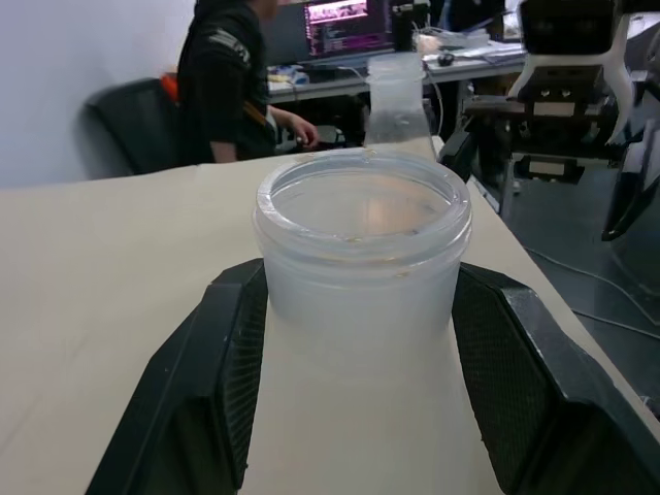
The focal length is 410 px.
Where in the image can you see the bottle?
[397,98]

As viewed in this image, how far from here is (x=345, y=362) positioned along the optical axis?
92mm

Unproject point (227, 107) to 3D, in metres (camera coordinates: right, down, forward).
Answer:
(-0.229, -0.317, 0.907)

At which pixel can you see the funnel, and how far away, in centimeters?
(361, 237), 7.4 centimeters

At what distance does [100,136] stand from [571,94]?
0.930m

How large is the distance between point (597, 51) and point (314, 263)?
20.6 cm

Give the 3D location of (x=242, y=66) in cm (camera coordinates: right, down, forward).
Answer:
(-19.2, -40.4, 89.3)

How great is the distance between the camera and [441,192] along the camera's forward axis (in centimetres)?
9.9

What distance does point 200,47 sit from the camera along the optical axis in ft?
2.851

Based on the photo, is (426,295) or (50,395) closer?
(426,295)

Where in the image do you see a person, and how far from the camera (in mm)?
[232, 83], 898 mm

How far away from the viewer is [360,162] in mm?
115

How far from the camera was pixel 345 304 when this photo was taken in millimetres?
81

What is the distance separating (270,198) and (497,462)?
0.070 meters

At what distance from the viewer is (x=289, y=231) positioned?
0.079m

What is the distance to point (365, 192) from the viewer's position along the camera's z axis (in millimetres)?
115

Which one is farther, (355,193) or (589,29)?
(589,29)

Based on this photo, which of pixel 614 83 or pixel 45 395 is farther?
pixel 45 395

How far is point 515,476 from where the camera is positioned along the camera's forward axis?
0.066m
